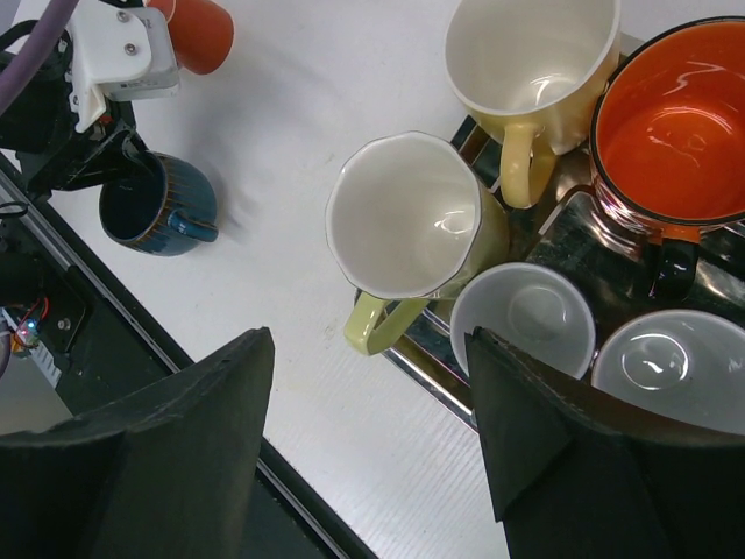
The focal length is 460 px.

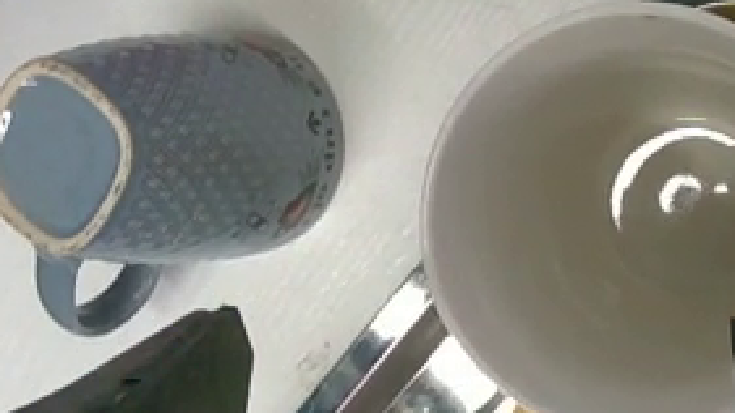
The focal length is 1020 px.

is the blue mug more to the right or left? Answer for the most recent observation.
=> left
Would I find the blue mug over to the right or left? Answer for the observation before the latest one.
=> left
